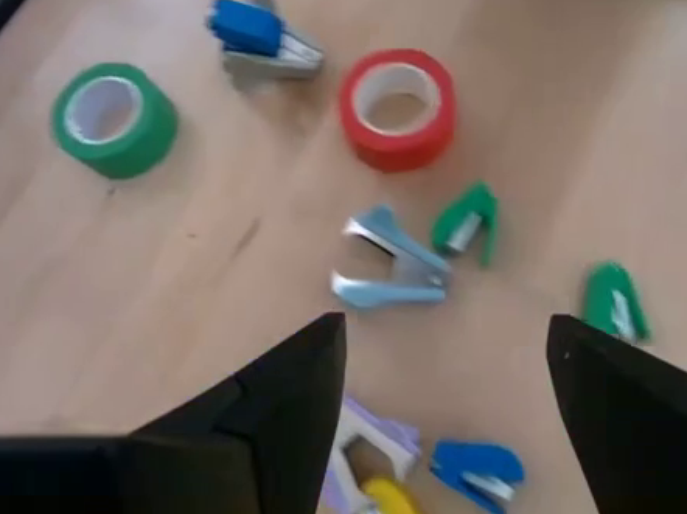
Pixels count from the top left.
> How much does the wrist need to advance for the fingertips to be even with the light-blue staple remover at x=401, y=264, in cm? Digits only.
12.8
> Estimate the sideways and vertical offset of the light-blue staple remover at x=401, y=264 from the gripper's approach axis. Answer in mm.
13 to the left; 34 down
